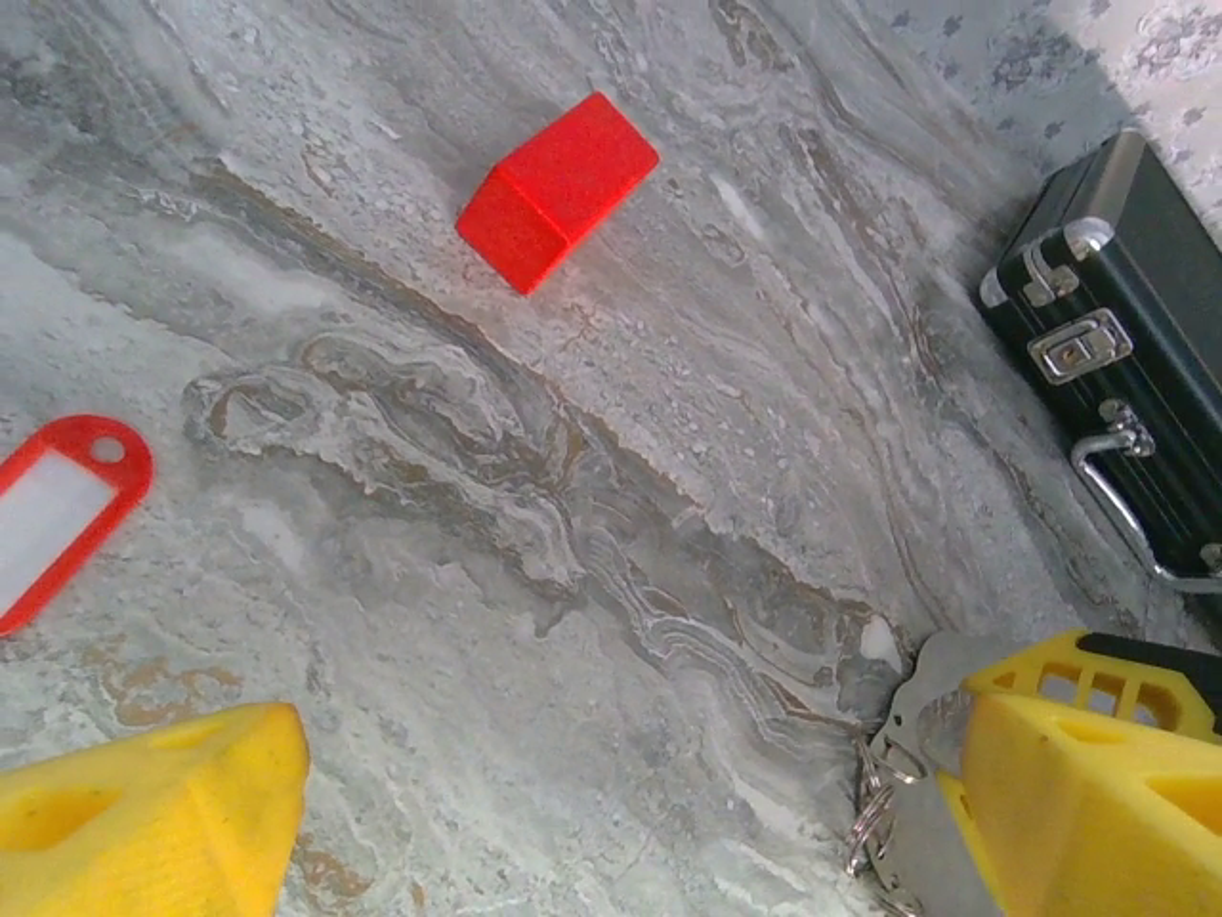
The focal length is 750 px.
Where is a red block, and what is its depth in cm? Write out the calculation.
Position in the image: (558, 188)
Opposite edges: (516, 149), (594, 228)
Apparent size = √((594 - 516)² + (228 - 149)²) = 111 px
Actual size ≈ 3.0 cm
Distance from the camera = focal length · actual size / apparent size = 750 · 3.0 / 111 = 20.3 cm
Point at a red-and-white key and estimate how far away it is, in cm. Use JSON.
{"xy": [58, 507], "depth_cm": 14.4}
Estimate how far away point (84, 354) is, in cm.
15.6
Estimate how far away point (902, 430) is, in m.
0.318
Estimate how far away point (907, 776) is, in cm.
24.8
